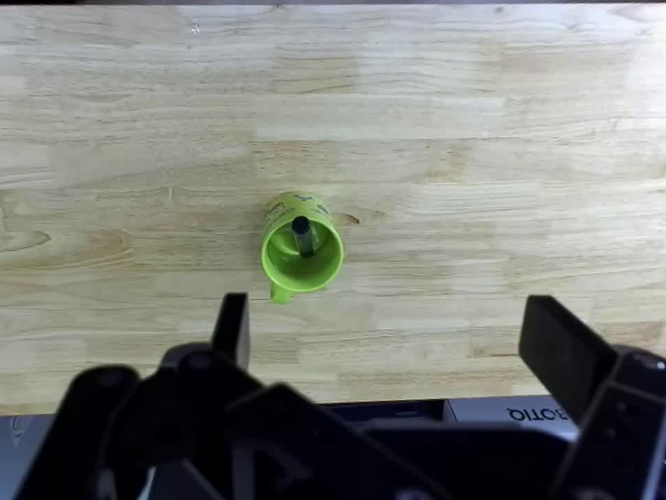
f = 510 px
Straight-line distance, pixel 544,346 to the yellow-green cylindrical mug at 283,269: 42.9 centimetres.
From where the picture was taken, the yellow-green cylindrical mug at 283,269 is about 56.3 centimetres away.
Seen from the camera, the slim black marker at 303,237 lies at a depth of 53.6 centimetres.
